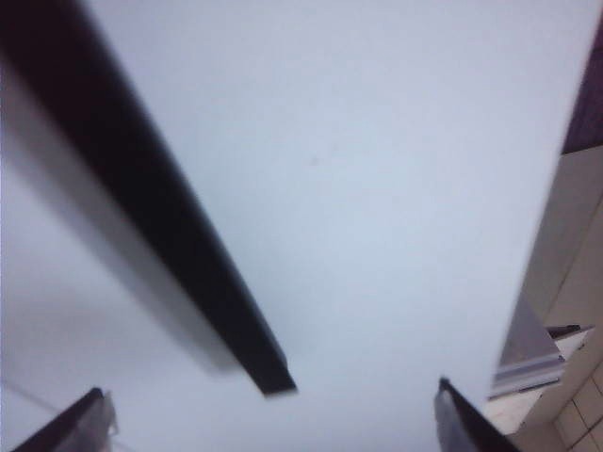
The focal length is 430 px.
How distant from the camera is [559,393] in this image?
9.967ft

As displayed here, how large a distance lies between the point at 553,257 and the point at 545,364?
4.156 feet

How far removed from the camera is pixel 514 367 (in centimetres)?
89.9

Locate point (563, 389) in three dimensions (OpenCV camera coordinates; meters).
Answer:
(1.785, 1.141, 3.013)

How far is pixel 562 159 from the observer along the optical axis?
5.093 ft

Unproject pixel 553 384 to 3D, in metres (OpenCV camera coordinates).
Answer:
(0.508, 0.329, 0.896)

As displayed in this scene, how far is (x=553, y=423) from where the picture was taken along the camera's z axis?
3372mm

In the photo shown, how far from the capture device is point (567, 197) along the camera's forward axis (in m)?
1.699

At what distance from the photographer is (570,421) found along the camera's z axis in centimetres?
316.8

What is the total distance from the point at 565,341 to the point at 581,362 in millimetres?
1798

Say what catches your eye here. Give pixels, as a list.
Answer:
- black handle (150,208)

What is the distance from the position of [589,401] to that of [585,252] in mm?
1585

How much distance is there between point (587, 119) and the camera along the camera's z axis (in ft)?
4.712

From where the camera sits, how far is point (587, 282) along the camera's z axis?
2153 millimetres
